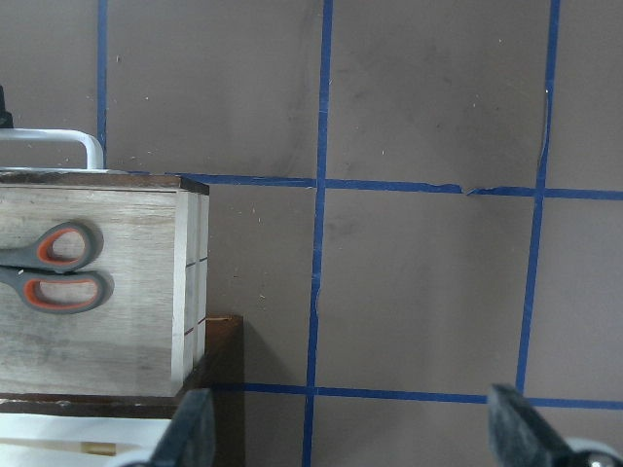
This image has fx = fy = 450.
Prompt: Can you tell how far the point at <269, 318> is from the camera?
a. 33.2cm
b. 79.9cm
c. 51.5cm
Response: c

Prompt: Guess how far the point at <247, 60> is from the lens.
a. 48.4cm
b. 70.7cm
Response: a

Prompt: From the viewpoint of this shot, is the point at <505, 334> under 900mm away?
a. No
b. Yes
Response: b

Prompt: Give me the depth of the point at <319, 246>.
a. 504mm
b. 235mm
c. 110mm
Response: a

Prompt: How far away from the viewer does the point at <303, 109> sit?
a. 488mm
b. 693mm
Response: a

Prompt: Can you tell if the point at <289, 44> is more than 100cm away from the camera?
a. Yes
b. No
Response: b

